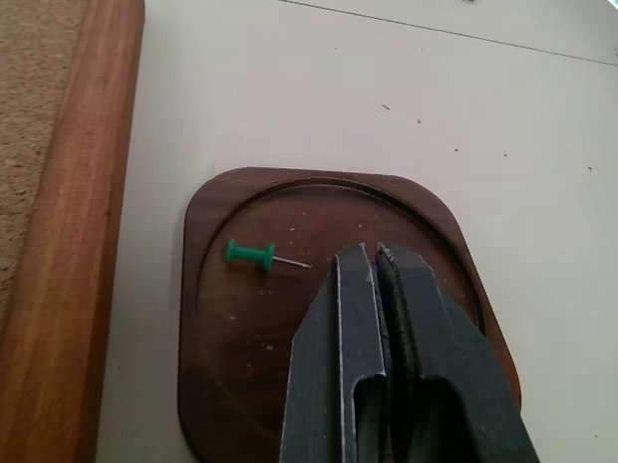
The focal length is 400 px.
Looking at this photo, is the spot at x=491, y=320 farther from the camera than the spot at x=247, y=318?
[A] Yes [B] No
A
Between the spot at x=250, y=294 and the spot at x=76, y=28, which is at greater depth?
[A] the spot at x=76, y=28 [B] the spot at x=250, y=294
A
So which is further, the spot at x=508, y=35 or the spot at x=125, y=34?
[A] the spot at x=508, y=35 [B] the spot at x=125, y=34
A
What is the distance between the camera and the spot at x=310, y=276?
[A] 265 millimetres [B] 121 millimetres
B
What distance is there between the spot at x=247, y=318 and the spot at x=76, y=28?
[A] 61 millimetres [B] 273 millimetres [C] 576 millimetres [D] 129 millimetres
D
